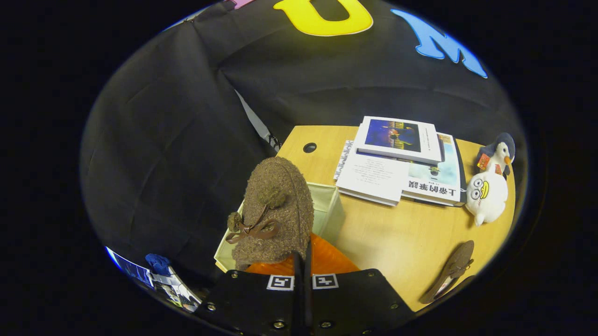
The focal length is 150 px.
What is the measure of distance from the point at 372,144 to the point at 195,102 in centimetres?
83.5

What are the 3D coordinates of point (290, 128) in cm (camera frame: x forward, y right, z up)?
(87.4, -8.0, 30.7)

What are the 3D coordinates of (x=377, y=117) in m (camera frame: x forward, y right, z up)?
(0.441, 0.247, 0.214)

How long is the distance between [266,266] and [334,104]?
0.685 metres

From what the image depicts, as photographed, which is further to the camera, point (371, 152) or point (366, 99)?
point (366, 99)

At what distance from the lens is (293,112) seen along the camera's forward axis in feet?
2.411

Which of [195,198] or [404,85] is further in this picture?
[195,198]

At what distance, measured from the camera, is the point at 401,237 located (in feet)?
0.984

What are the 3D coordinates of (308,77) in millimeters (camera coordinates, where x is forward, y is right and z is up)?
(524, 18, 464)

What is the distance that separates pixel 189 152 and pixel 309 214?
78.2 cm

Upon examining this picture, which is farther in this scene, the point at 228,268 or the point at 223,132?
the point at 223,132

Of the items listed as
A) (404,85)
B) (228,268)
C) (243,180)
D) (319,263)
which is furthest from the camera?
(243,180)

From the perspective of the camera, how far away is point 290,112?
2.457 feet

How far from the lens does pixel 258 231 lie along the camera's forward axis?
0.368 ft

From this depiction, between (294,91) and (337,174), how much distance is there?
1.612ft

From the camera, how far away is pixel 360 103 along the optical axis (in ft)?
1.766

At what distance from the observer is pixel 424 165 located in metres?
0.310

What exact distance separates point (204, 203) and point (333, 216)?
0.775 meters

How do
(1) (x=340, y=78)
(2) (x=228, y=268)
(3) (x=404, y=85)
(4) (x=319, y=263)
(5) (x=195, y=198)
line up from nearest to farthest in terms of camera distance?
(4) (x=319, y=263)
(2) (x=228, y=268)
(3) (x=404, y=85)
(1) (x=340, y=78)
(5) (x=195, y=198)

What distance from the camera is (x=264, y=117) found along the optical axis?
86.5 cm

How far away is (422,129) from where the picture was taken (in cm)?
34.0

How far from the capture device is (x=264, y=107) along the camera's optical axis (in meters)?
0.783

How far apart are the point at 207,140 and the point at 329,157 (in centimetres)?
63.8
